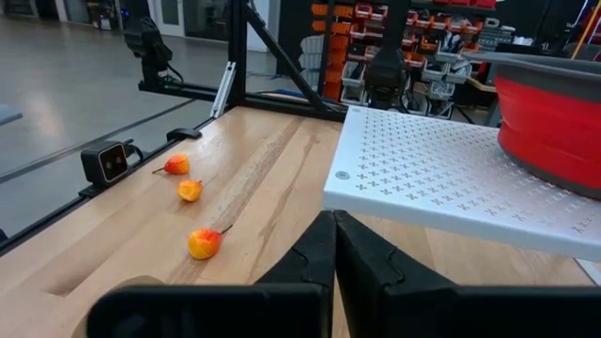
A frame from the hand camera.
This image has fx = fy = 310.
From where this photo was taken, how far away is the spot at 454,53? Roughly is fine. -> approximately 2.2 meters
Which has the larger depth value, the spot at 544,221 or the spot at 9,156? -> the spot at 9,156
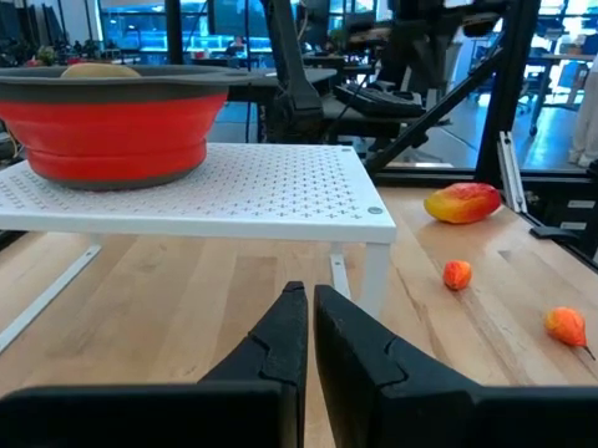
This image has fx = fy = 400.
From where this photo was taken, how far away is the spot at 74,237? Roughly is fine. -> approximately 0.5 meters
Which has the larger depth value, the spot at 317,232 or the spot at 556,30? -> the spot at 556,30
